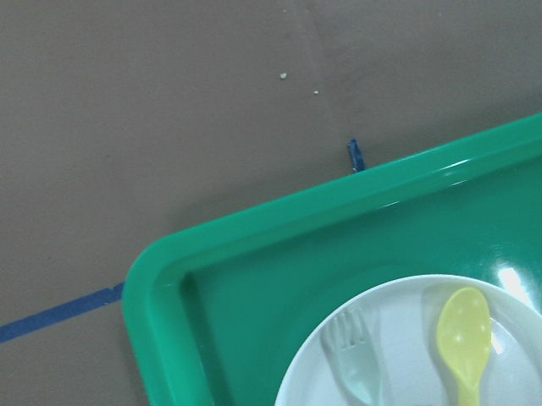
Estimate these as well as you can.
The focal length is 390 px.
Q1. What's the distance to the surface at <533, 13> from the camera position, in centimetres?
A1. 26.6 cm

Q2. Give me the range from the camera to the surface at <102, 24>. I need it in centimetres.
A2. 25.9 cm

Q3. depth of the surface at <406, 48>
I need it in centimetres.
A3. 26.2 cm

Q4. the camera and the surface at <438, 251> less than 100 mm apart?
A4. no

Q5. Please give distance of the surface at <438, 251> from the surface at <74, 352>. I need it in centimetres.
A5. 24.5 cm

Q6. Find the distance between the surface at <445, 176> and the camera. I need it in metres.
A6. 0.244 m

